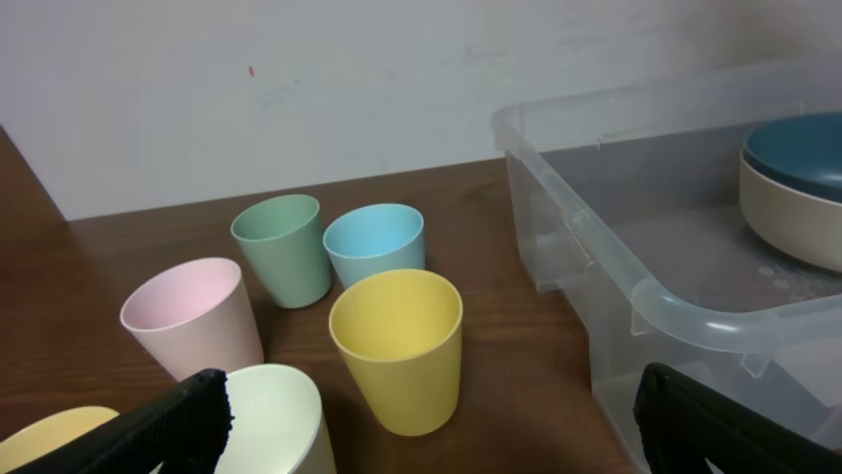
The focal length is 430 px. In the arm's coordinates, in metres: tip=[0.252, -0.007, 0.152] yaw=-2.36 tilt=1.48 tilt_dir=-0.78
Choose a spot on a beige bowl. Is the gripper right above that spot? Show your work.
Beige bowl: pixel (793, 217)
Spot straight below the gripper: below the image
Error right in the image: about 0.262 m
Error up in the image: about 0.209 m
Image right, in the arm's axes = (cos(yaw), sin(yaw)) = (cos(-2.36), sin(-2.36)) = (-0.710, -0.704)
Image up, in the arm's axes = (-sin(yaw), cos(yaw)) = (0.704, -0.710)
Move = error right * image right + error up * image up = 0.262 * (-0.710, -0.704) + 0.209 * (0.704, -0.710) = (-0.039, -0.333) m
Target = tip + move = (0.252, -0.007) + (-0.039, -0.333) = (0.213, -0.340) m
Length of the move = sqrt((-0.039)^2 + (-0.333)^2) = 0.335 m
Lined up (within 0.02 m)? 0.335 >= 0.02, so no
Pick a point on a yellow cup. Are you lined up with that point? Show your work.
Yellow cup: pixel (396, 315)
Spot straight below the gripper: below the image
Error right in the image: about -0.030 m
Error up in the image: about 0.153 m
Image right, in the arm's axes = (cos(yaw), sin(yaw)) = (cos(-2.36), sin(-2.36)) = (-0.710, -0.704)
Image up, in the arm's axes = (-sin(yaw), cos(yaw)) = (0.704, -0.710)
Move = error right * image right + error up * image up = -0.030 * (-0.710, -0.704) + 0.153 * (0.704, -0.710) = (0.129, -0.088) m
Target = tip + move = (0.252, -0.007) + (0.129, -0.088) = (0.381, -0.095) m
Length of the move = sqrt(0.129^2 + (-0.088)^2) = 0.156 m
Lined up (within 0.02 m)? 0.156 >= 0.02, so no
